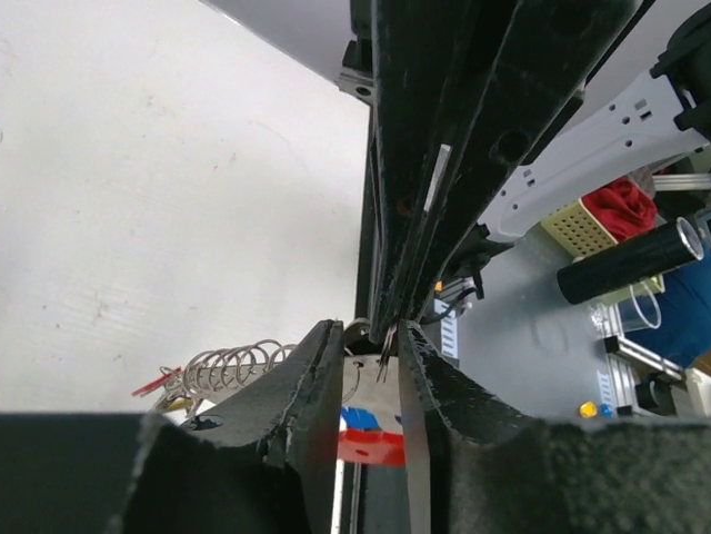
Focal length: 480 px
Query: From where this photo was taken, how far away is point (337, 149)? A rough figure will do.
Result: Estimated at 62 centimeters.
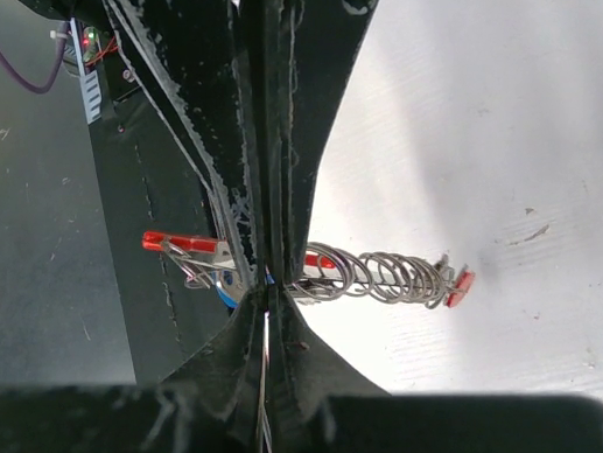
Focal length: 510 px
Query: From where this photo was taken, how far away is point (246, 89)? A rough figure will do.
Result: Estimated at 10 centimeters.
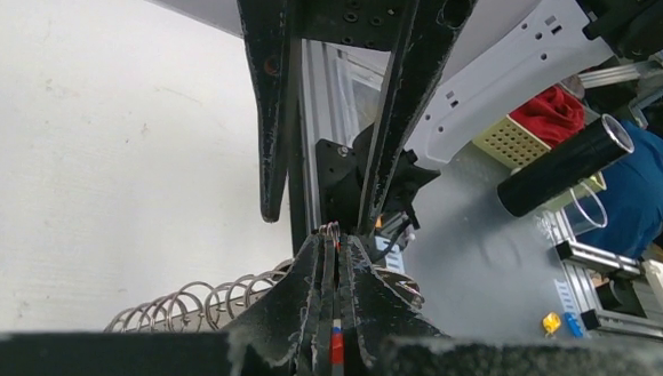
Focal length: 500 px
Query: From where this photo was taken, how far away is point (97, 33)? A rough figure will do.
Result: Estimated at 55 centimeters.
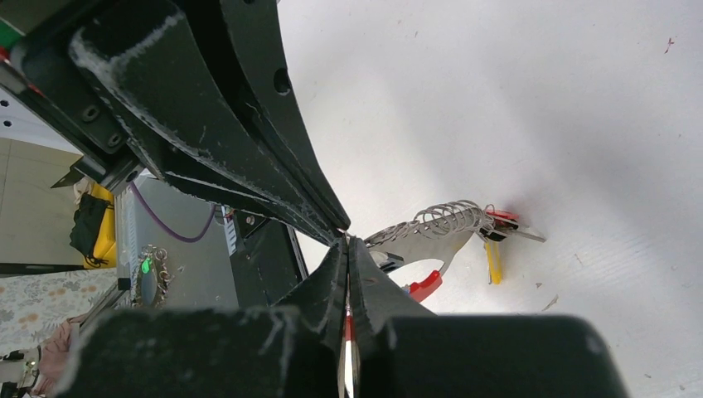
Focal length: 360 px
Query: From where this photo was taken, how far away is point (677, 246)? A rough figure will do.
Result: Estimated at 25 centimeters.
